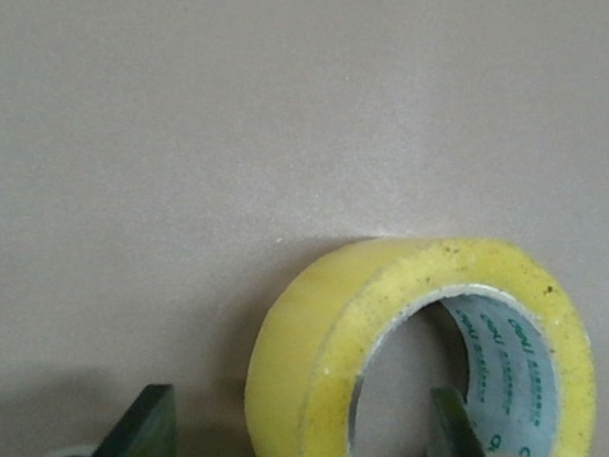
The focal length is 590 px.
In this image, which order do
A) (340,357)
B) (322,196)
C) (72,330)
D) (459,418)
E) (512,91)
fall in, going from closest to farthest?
(459,418), (340,357), (72,330), (322,196), (512,91)

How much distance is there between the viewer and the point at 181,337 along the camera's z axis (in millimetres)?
192

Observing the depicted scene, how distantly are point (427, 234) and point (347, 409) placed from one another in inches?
3.51

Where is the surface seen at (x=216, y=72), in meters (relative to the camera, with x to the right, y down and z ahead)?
(-0.029, -0.052, 0.197)

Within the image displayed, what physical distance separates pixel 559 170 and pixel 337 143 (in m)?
0.108

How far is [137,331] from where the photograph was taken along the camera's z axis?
18.7cm

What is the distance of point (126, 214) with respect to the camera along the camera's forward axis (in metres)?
0.186

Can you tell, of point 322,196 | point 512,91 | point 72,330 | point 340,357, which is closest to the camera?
point 340,357

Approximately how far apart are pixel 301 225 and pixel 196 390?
6.5 centimetres

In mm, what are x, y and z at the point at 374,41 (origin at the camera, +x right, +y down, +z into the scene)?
(27, -71, 220)

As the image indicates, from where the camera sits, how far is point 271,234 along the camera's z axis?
0.667ft

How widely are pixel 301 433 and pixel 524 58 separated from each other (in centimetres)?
18.3

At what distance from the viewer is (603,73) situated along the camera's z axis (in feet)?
0.866

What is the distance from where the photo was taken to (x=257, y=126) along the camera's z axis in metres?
0.202

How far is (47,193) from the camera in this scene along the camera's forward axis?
17.8 cm

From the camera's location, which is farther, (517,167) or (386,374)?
(517,167)

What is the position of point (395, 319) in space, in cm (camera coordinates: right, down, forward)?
(2.6, 2.6, 16.5)

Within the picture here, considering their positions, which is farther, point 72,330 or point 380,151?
point 380,151

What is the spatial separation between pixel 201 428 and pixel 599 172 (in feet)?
0.665

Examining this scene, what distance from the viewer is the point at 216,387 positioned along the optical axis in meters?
0.195

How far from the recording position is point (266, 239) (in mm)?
203

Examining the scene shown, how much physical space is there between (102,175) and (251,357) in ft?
0.246

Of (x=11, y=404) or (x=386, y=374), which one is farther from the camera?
(x=386, y=374)
